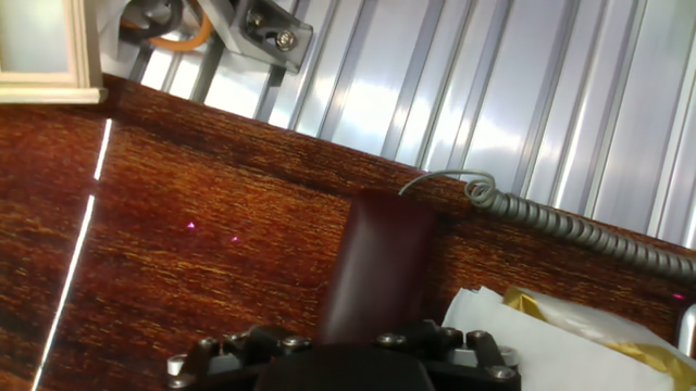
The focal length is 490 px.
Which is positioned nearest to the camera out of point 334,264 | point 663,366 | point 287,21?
point 663,366

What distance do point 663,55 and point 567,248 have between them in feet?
0.439

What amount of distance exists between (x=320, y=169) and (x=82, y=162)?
137mm

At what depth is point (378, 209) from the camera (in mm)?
262

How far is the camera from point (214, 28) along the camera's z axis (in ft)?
0.882

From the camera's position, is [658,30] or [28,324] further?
[658,30]

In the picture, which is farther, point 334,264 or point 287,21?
point 287,21

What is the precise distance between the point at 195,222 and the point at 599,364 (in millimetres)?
211

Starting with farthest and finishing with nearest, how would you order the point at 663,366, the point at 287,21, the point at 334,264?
the point at 287,21 > the point at 334,264 > the point at 663,366

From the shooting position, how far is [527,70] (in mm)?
297

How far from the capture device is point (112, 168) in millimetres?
283

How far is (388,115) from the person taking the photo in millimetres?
293

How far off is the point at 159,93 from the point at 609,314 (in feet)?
0.862

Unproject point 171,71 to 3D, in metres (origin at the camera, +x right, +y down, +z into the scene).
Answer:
(-0.108, -0.072, 0.294)

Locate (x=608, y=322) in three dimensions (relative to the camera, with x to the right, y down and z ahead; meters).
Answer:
(0.108, 0.055, 0.207)

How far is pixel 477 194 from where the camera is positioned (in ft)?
0.903

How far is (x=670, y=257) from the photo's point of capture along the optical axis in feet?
0.886

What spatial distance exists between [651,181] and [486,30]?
0.132m

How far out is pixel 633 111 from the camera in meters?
0.294

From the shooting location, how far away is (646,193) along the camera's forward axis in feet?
0.943

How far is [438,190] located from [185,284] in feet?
0.503

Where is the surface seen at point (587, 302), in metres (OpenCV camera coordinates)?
(0.132, 0.062, 0.276)
